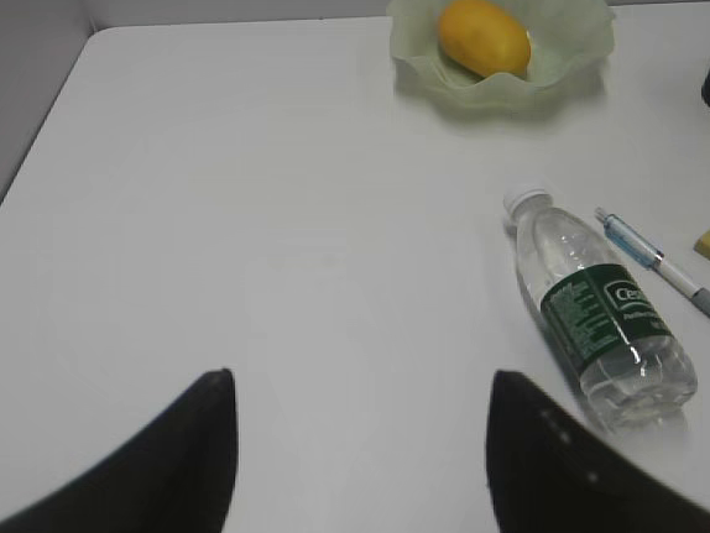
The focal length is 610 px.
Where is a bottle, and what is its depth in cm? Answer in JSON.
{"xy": [636, 372], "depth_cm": 33.4}
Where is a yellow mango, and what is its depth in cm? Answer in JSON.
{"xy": [479, 35], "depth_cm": 56.5}
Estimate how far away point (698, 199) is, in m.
0.481
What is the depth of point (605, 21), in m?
0.552
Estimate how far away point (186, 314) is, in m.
0.430
